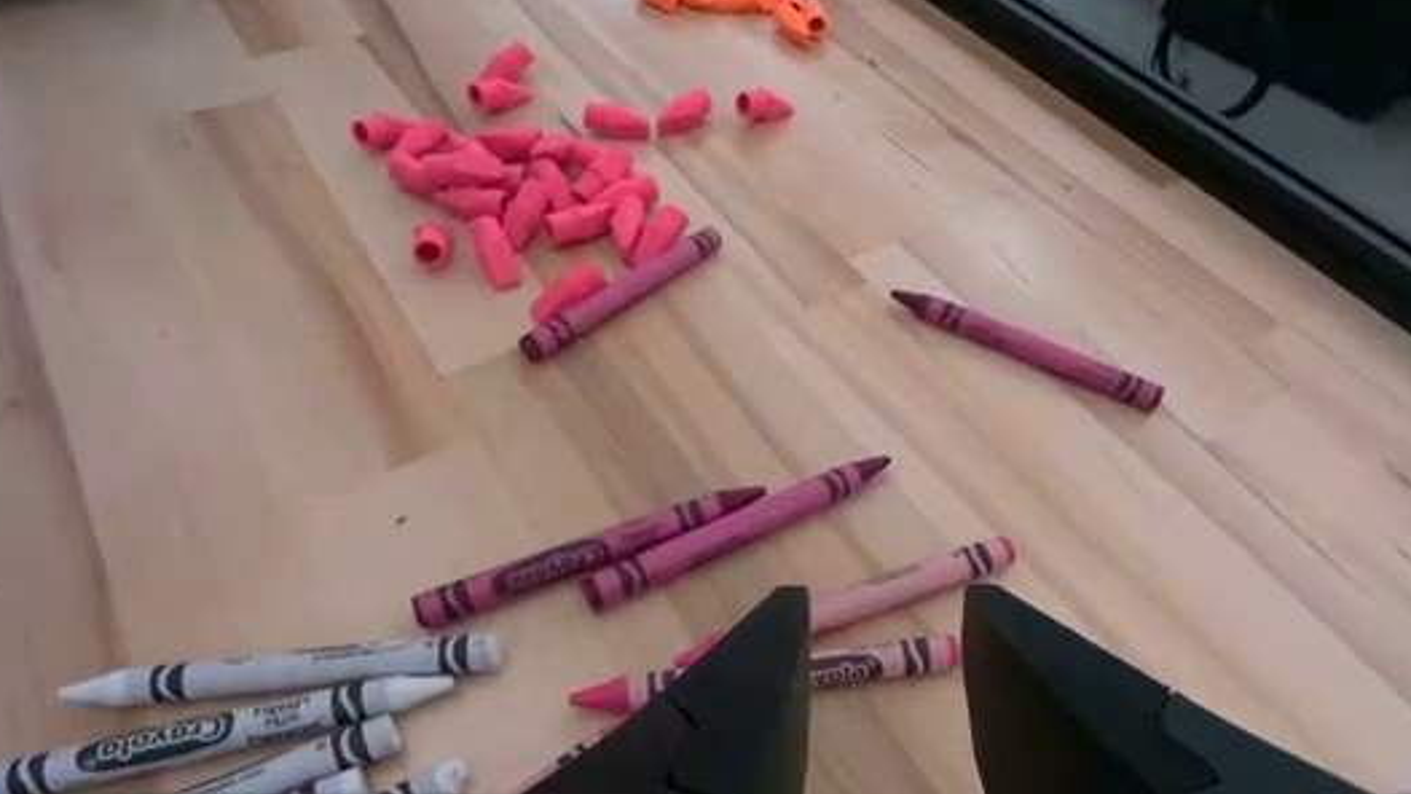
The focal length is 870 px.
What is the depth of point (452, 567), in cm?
21.7
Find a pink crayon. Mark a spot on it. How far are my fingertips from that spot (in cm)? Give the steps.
Where the fingertips would meet: pixel (899, 615), depth ~ 10.9 cm
Pink crayon: pixel (940, 312), depth ~ 28.3 cm
Forward = object depth - fingertip depth = 28.3 - 10.9 = 17.4 cm
Right of the fingertips ~ 3.0 cm
Down from the fingertips ~ -6.9 cm
Total distance = sqrt(forward**2 + right**2 + down**2) = sqrt(17.4**2 + 3.0**2 + (-6.9)**2) = 19.0 cm
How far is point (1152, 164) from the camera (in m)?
0.360
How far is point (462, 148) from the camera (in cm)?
30.7
